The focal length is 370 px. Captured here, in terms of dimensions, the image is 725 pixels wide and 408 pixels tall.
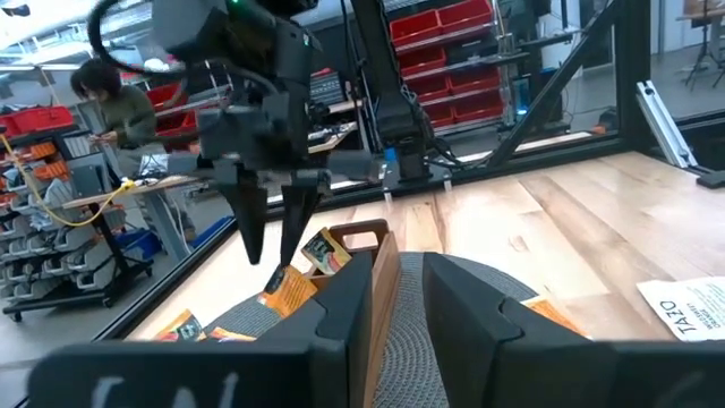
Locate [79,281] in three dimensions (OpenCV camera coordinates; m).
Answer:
(-1.974, 0.514, 2.507)

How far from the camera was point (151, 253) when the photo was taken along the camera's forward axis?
10.154 feet

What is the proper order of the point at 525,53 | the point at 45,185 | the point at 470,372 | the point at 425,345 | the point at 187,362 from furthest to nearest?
1. the point at 525,53
2. the point at 45,185
3. the point at 425,345
4. the point at 470,372
5. the point at 187,362

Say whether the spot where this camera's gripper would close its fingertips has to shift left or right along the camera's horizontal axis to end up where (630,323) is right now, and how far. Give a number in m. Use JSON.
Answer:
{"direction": "right", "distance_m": 0.188}

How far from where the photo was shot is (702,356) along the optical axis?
0.113 feet

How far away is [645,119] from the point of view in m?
0.570

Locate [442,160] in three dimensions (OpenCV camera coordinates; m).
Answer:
(0.146, -0.089, 0.699)

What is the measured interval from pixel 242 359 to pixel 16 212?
3326 millimetres

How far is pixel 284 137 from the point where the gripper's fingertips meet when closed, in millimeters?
205

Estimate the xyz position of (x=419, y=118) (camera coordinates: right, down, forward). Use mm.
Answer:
(90, -148, 611)

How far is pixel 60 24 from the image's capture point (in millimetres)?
3770

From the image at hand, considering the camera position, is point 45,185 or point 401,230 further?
point 45,185

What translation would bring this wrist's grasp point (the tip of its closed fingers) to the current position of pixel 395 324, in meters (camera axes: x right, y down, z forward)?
(0.018, 0.088, 0.225)

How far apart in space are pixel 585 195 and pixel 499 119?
368.9cm

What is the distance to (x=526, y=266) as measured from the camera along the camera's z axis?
1.220 feet

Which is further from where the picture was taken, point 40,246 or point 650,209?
point 40,246

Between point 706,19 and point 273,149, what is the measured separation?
16.516ft

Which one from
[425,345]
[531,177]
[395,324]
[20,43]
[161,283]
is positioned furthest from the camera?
[20,43]

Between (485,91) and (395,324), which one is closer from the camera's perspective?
(395,324)

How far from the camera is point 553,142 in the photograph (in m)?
0.680

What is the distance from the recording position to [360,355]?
0.078 metres

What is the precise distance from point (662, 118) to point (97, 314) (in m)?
3.117

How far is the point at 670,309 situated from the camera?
0.272 m

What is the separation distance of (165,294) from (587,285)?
20.39 inches

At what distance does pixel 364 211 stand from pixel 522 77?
363.0cm

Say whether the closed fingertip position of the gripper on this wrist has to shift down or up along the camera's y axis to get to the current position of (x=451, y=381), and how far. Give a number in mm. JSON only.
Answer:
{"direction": "down", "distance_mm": 20}

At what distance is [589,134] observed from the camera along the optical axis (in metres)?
0.671
